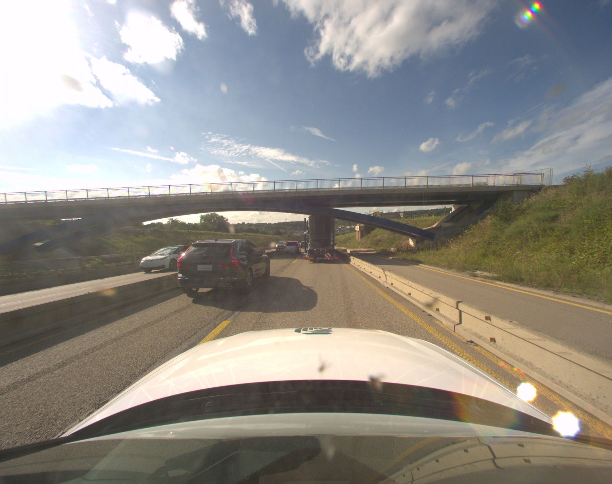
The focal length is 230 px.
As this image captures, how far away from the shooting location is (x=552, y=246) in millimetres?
9876

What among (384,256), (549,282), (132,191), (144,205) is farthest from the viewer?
(144,205)

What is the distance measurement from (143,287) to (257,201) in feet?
80.4

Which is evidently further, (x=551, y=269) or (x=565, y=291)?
(x=551, y=269)

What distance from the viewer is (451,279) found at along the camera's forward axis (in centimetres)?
851

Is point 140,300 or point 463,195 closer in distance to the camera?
point 140,300

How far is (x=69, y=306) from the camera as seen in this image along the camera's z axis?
437 centimetres

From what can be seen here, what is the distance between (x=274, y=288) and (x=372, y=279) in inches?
152

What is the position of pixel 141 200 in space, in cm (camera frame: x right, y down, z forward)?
(-1961, -458, 2657)

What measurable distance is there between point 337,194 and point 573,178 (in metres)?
17.6

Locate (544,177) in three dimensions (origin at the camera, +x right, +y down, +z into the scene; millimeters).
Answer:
(28860, -7617, 28184)

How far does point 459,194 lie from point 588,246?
22.4 meters

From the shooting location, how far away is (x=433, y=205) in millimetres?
35100

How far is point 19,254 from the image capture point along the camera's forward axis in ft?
111

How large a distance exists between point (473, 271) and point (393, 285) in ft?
18.8

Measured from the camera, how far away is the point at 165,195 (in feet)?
96.5

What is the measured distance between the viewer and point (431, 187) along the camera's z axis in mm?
25513

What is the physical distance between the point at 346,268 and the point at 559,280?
7965 mm

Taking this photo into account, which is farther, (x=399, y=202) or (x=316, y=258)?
(x=399, y=202)

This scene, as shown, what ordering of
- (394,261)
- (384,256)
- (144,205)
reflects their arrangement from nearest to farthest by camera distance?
(394,261) → (384,256) → (144,205)

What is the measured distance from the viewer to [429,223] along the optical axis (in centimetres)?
3862

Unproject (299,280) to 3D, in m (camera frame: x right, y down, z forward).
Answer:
(-0.42, 1.54, 9.04)

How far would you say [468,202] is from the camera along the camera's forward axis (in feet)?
108
